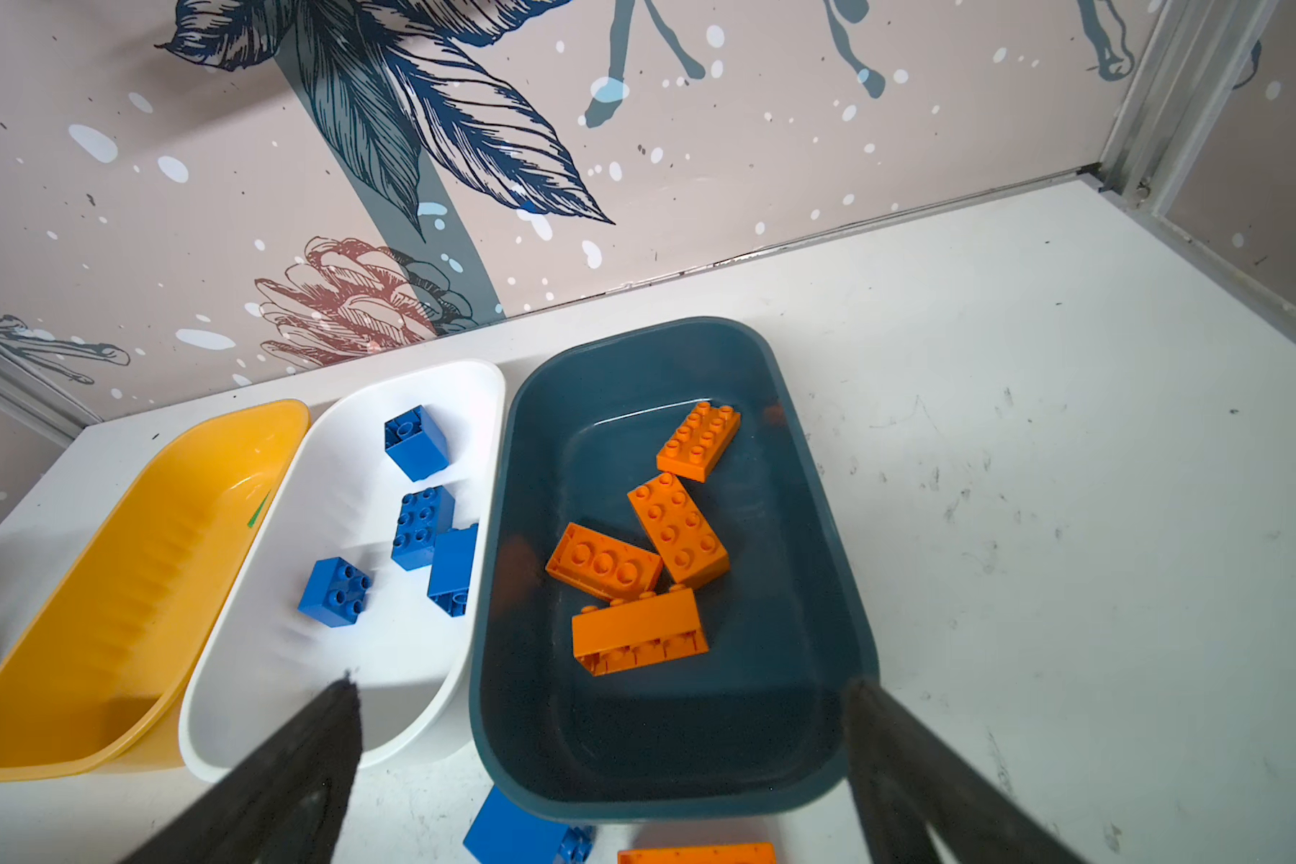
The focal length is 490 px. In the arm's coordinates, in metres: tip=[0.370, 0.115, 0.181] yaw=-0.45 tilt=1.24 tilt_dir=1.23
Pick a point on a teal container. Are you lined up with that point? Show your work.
Teal container: at (667, 804)
Going straight down, the gripper lands at: (686, 792)
Gap right in the picture ≈ -0.008 m
Gap up in the picture ≈ -0.003 m
Picture right, in the arm's axes = (cos(yaw), sin(yaw)) = (cos(-0.45), sin(-0.45)) = (0.900, -0.435)
Picture up, in the arm's axes = (-sin(yaw), cos(yaw)) = (0.435, 0.900)
Move = gap right × picture right + gap up × picture up = -0.008 × (0.900, -0.435) + (-0.003) × (0.435, 0.900) = (-0.009, 0.001) m
Goal = tip + move = (0.370, 0.115) + (-0.009, 0.001) = (0.361, 0.116) m
Distance to move = √((-0.009)² + 0.001²) = 0.009 m
Lined up (within 0.02 m)? 0.009 < 0.02, so yes
